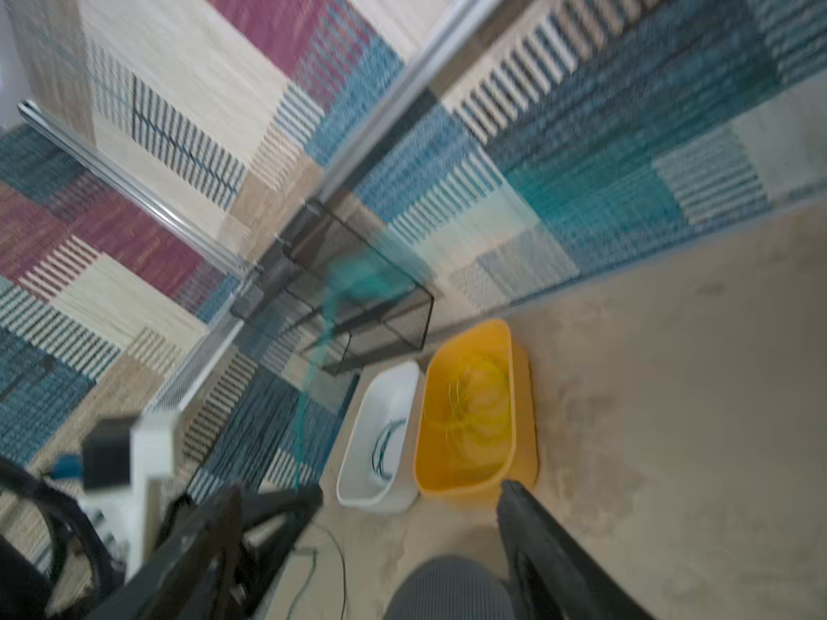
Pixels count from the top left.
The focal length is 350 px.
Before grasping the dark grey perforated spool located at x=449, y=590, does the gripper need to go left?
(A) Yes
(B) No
(B)
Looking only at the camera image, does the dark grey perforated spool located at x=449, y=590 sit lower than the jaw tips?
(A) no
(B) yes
(B)
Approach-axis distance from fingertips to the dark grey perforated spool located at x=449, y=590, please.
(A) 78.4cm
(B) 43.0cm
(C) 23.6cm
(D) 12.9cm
(D)
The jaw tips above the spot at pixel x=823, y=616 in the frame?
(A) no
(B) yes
(B)
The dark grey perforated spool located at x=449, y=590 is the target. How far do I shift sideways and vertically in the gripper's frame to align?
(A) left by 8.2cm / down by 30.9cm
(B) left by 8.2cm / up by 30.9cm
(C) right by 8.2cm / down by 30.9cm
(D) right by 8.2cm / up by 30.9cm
(C)
